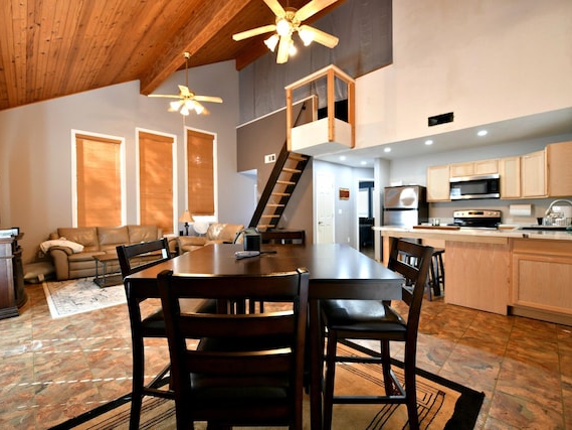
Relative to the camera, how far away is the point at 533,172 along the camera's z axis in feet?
14.2

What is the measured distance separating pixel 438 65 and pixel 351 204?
385cm

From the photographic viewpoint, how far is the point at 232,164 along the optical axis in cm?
797

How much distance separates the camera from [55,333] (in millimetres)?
2526

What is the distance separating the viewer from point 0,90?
397 centimetres

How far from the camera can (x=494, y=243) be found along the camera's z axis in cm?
301

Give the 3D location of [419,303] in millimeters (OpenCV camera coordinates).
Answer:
(602, 401, 1294)

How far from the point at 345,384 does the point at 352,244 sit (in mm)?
5825

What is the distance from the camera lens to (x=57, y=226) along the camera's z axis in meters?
5.20

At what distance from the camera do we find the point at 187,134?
7055mm

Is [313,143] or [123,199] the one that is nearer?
[313,143]

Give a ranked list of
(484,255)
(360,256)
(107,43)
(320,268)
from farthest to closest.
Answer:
(107,43) > (484,255) > (360,256) > (320,268)

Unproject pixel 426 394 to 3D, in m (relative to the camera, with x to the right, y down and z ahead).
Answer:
(0.84, 1.07, 1.71)

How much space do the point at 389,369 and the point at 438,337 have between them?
112 centimetres

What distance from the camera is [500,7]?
356 centimetres

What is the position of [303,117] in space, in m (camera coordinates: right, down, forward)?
(0.37, -2.17, 6.26)

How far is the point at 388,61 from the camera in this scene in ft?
15.7

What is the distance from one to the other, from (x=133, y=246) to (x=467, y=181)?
210 inches

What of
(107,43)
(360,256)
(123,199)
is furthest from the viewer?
(123,199)

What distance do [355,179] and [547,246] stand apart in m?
5.02

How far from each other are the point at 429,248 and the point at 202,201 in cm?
672

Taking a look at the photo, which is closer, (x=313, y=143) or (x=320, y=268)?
(x=320, y=268)
